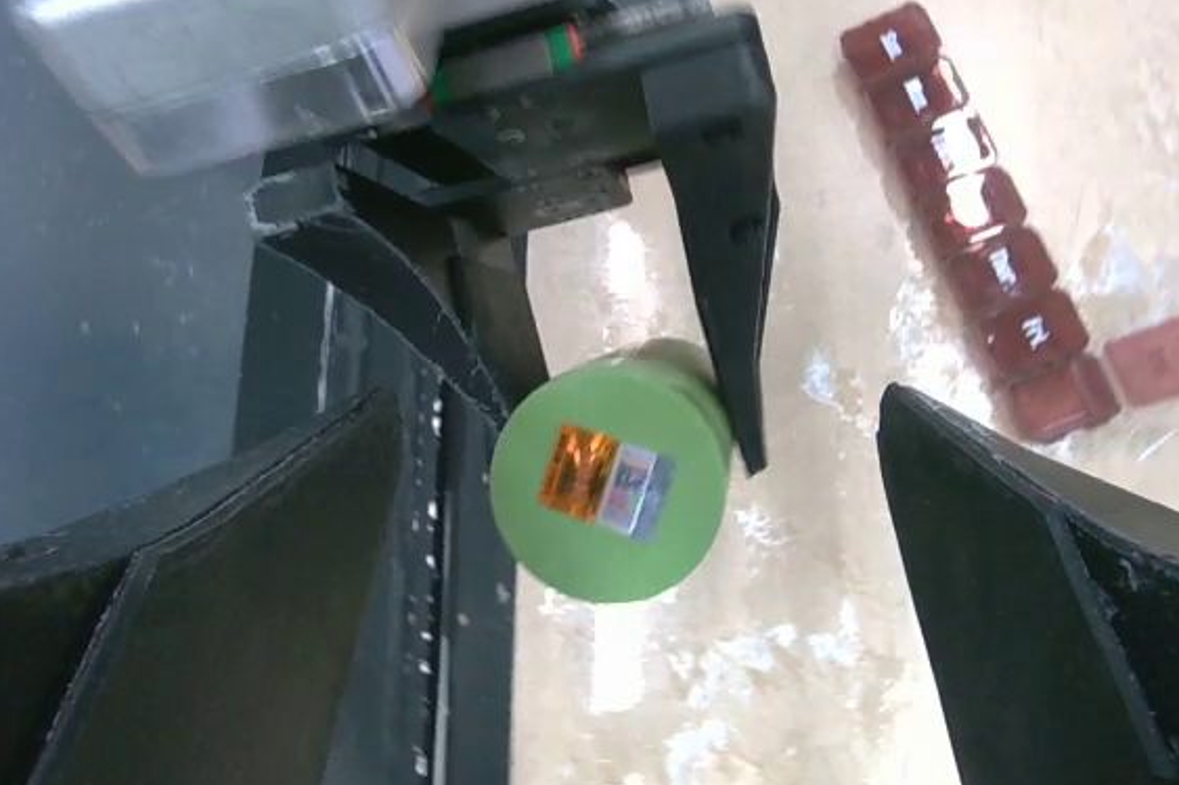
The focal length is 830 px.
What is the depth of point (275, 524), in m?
0.10
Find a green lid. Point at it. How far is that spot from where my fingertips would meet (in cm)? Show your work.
Where the fingertips would meet: pixel (637, 405), depth ≈ 14.9 cm
Green lid: pixel (639, 409), depth ≈ 16.9 cm
Ahead = object depth - fingertip depth = 16.9 - 14.9 = 2.0 cm
Right of the fingertips ≈ 0.0 cm
Down from the fingertips ≈ 0.3 cm
Distance = √(ahead² + right² + down²) = √(2.0² + 0.0² + 0.3²) = 2.0 cm
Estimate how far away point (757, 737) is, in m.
0.35
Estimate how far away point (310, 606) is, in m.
0.11
